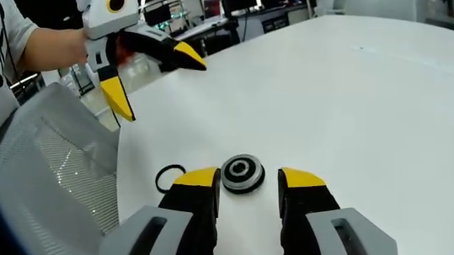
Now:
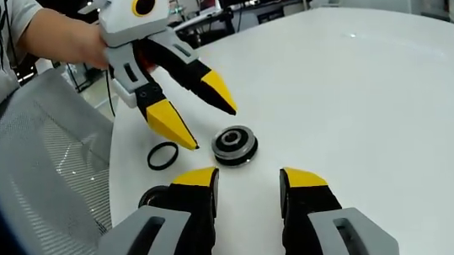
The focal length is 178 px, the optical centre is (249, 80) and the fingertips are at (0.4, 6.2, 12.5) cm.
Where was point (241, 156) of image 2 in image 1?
[249, 186]
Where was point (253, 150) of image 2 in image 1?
[261, 180]
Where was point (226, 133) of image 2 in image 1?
[233, 162]
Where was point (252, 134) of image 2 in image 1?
[259, 162]
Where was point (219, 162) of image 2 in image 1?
[227, 189]
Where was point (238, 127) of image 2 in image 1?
[246, 156]
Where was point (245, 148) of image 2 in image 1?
[253, 179]
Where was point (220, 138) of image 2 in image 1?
[228, 167]
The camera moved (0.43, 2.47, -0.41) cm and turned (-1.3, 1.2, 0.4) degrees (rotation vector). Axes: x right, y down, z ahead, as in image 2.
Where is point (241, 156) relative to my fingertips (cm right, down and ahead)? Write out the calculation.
In image 1: (249, 186)
Lens distortion: too large to triangulate
Depth by eye ≈ 14.5 cm
Right of the camera ≈ -0.7 cm
Down from the camera ≈ 6.6 cm
Offset = (right, down, depth) − fingertips = (-0.7, 6.6, 14.5) − (0.4, 6.2, 12.5) = (-1.1, 0.4, 2.0) cm
Would the fingertips close on that exact spot? no
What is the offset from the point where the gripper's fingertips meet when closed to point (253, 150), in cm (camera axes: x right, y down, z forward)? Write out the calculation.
In image 1: (261, 180)
Lens distortion: too large to triangulate
Depth by eye ≈ 15.2 cm
Right of the camera ≈ 0.4 cm
Down from the camera ≈ 6.3 cm
Offset = (right, down, depth) − fingertips = (0.4, 6.3, 15.2) − (0.4, 6.2, 12.5) = (0.0, 0.1, 2.7) cm
Would the fingertips close on that exact spot? no
